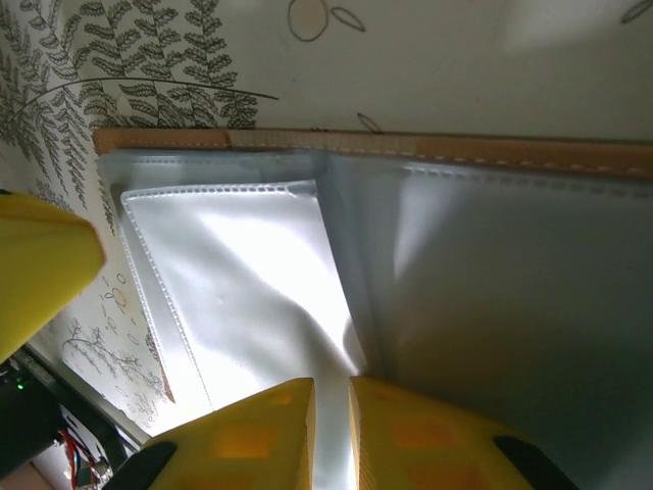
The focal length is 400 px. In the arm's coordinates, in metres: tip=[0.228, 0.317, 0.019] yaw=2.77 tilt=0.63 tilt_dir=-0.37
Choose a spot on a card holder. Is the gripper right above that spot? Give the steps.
Card holder: at (490, 265)
Going straight down, the gripper lands at: (341, 388)
Offset right in the picture ≈ 0.028 m
Offset up in the picture ≈ 0.041 m
Picture right, in the arm's axes = (cos(yaw), sin(yaw)) = (cos(2.77), sin(2.77)) = (-0.932, 0.363)
Picture up, in the arm's axes = (-sin(yaw), cos(yaw)) = (-0.363, -0.932)
Move = offset right × picture right + offset up × picture up = 0.028 × (-0.932, 0.363) + 0.041 × (-0.363, -0.932) = (-0.041, -0.028) m
Goal = tip + move = (0.228, 0.317) + (-0.041, -0.028) = (0.187, 0.289) m
Distance to move = √((-0.041)² + (-0.028)²) = 0.050 m
Lined up (within 0.02 m)? 0.050 ≥ 0.02, so no
